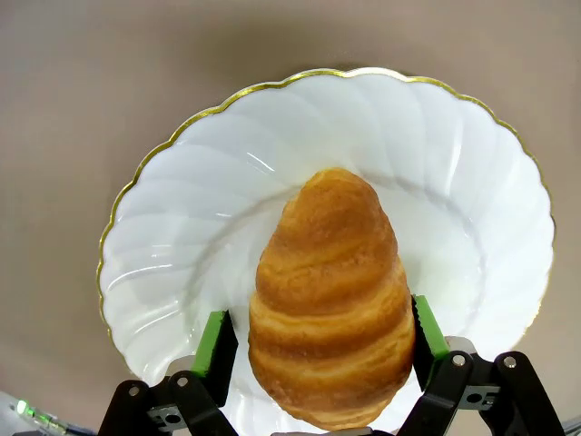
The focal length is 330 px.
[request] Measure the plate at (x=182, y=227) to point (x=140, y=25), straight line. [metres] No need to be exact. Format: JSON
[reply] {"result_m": 0.08}
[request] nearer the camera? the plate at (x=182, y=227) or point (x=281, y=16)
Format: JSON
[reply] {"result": "point (x=281, y=16)"}
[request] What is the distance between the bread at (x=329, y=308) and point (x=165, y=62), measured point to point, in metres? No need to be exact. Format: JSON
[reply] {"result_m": 0.10}
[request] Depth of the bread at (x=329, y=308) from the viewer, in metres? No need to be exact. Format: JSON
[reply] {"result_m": 0.10}
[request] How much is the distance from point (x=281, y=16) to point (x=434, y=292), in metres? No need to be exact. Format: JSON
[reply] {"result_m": 0.13}
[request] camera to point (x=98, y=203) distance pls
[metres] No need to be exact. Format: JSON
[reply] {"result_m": 0.12}
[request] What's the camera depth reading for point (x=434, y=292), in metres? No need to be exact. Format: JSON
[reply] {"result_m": 0.14}
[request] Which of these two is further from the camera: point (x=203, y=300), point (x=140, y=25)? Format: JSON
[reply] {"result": "point (x=203, y=300)"}
